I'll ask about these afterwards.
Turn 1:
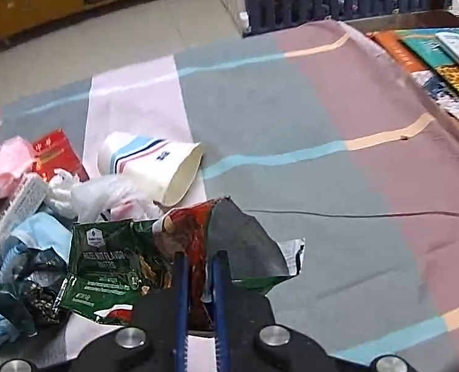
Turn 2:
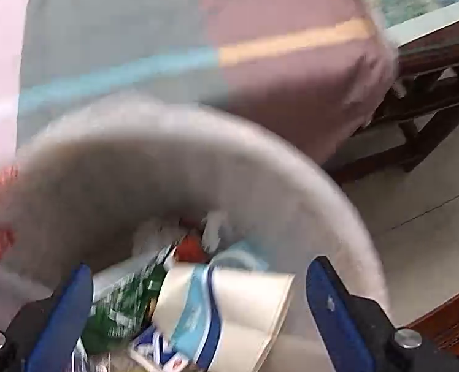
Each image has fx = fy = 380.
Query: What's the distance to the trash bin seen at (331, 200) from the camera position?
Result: The camera is 21.2 centimetres from the trash bin seen at (331, 200).
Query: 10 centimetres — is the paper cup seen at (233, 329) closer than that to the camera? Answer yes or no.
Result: No
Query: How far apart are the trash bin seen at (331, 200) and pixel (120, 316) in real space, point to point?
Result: The distance is about 17.4 centimetres.
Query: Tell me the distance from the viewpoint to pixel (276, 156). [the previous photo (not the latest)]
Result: It's roughly 38.1 centimetres from the lens.
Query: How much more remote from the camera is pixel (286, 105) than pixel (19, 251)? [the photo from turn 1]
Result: 18.6 centimetres.
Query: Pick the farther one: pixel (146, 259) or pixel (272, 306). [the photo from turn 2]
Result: Pixel (146, 259) is further away.
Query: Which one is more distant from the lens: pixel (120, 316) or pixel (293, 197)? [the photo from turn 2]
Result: That's pixel (120, 316).
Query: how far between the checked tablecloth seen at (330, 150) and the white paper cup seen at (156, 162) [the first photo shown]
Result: That's roughly 17.6 centimetres.
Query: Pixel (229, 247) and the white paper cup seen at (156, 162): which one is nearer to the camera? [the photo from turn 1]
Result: Should be pixel (229, 247).
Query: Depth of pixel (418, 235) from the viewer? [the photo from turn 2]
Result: Estimated at 69.5 centimetres.
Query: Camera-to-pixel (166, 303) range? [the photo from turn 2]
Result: Looks like 25.4 centimetres.
